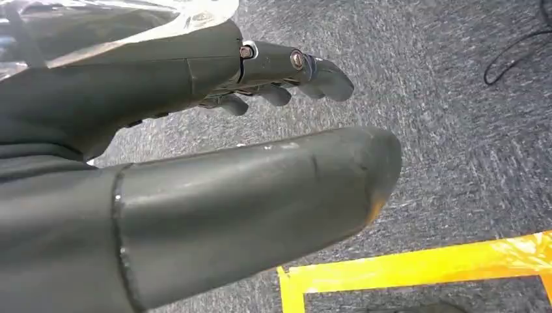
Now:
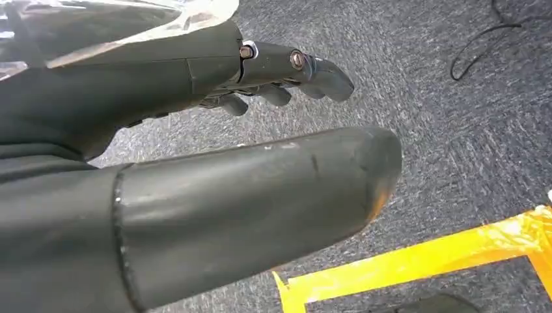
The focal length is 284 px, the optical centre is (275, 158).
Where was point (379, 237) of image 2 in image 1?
[386, 237]
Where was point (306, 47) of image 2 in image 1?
[331, 33]
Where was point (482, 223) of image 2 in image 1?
[496, 237]
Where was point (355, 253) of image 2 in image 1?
[360, 251]
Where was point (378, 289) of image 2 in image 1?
[379, 289]
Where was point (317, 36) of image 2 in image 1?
[345, 23]
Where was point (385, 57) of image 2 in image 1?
[414, 51]
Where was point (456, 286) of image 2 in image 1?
[460, 296]
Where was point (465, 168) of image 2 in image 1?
[486, 178]
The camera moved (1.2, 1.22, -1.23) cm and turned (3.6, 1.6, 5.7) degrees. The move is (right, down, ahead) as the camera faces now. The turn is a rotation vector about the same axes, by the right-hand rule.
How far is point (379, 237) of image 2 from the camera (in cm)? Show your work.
In image 1: (386, 237)
Lens distortion: small
With the camera's turn undone = (386, 237) rotated by (-3.6, -1.6, -5.7) degrees = (387, 244)
Parallax in x = 387 - 379 = 8 px, too small to triangulate
Estimated depth ≈ 56.3 cm
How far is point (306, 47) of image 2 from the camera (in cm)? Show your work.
In image 1: (331, 33)
Lens distortion: small
With the camera's turn undone = (331, 33) rotated by (-3.6, -1.6, -5.7) degrees = (310, 50)
Parallax in x = 310 - 306 = 4 px, too small to triangulate
Estimated depth ≈ 82.3 cm
